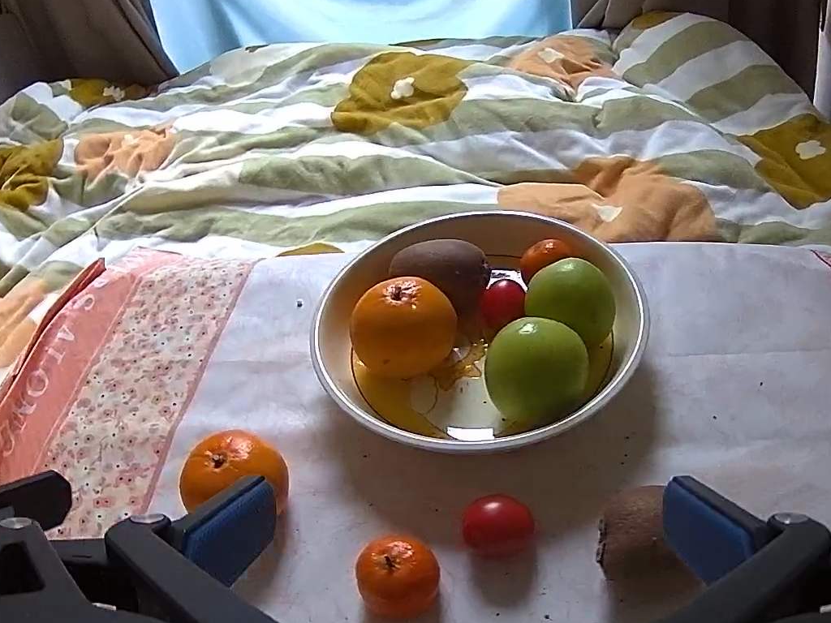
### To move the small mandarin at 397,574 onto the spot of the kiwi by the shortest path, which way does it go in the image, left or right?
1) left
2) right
2)

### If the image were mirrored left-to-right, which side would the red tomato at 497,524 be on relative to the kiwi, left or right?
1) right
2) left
1)

